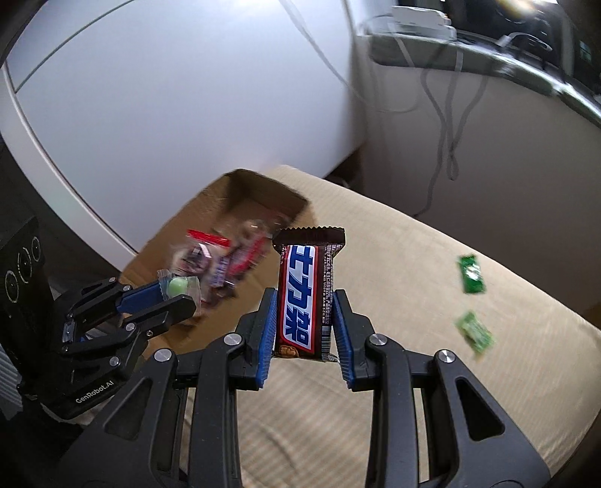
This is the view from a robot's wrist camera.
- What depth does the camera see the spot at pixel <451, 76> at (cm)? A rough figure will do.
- 30 centimeters
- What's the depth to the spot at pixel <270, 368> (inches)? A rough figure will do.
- 8 inches
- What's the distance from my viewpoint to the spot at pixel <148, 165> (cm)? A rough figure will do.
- 26 centimeters
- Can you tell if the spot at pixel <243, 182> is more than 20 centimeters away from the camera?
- Yes
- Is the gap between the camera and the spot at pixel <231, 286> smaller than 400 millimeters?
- Yes
